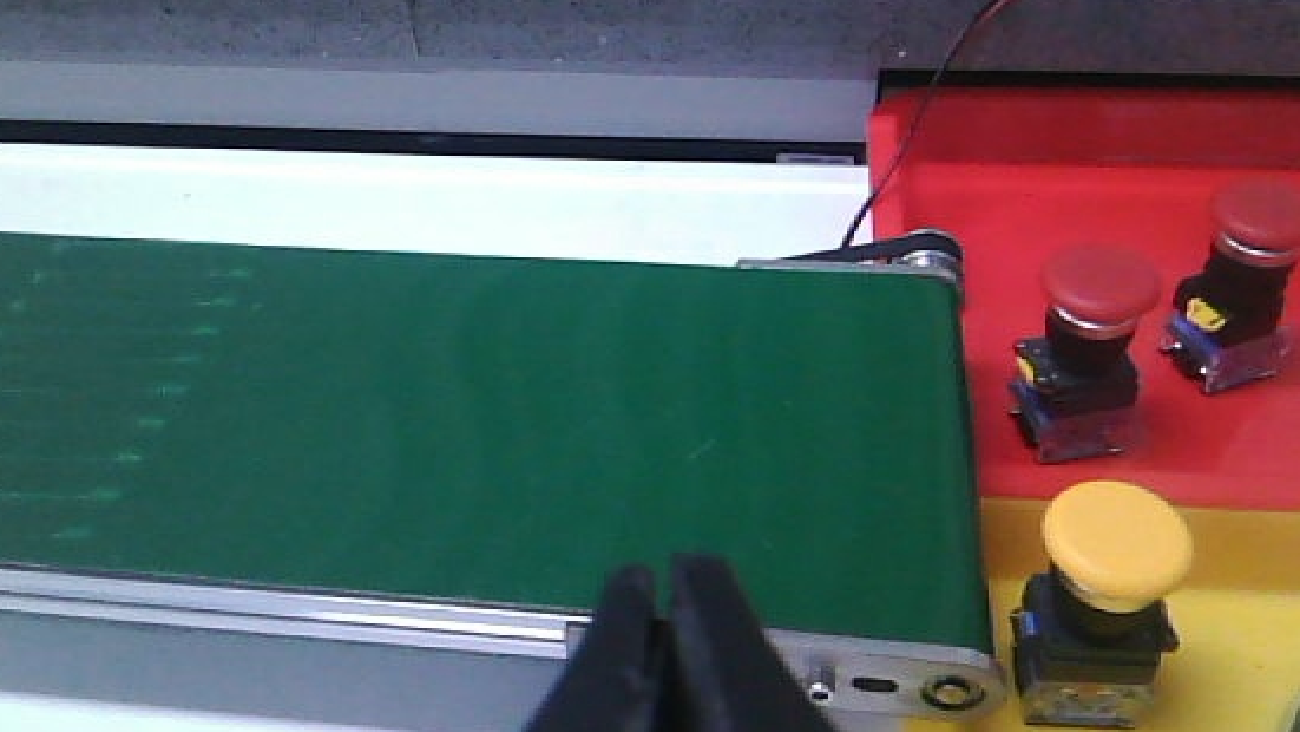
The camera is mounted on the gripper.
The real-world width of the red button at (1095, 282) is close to 0.04 meters.
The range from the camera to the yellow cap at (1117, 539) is 0.31 meters.
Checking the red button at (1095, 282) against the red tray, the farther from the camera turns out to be the red tray.
